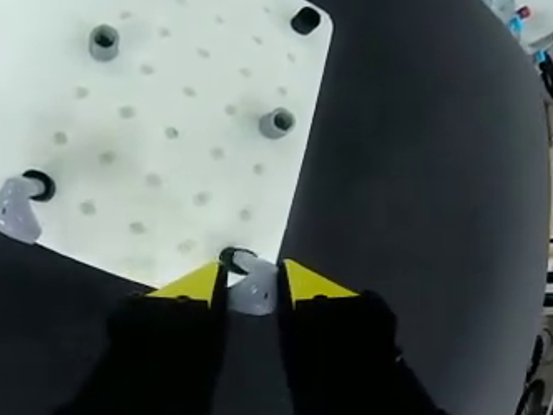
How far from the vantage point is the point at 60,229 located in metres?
0.111

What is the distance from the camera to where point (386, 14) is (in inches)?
8.15

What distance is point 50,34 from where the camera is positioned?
10.7 cm

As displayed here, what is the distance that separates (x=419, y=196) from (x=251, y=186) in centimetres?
11.6

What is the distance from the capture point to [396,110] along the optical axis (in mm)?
202

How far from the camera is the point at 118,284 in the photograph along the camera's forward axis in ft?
0.411

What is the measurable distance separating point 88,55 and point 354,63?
14.3cm

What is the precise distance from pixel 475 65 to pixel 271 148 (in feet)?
0.782

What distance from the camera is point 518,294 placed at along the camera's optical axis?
285mm

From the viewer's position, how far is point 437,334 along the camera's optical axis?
0.214 metres

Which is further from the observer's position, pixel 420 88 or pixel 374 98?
pixel 420 88

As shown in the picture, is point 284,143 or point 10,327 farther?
point 284,143

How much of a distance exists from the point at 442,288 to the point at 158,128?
20.1cm

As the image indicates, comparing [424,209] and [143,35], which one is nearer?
[143,35]

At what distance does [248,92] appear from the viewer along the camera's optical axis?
0.490ft

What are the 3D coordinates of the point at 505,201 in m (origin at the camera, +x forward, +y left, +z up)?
(0.272, -0.208, -0.005)

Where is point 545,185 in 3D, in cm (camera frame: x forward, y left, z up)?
(34.1, -33.1, 0.9)

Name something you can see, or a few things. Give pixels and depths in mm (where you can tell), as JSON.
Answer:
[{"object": "earbud", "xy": [249, 274]}, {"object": "white board", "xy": [173, 68], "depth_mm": 133}]
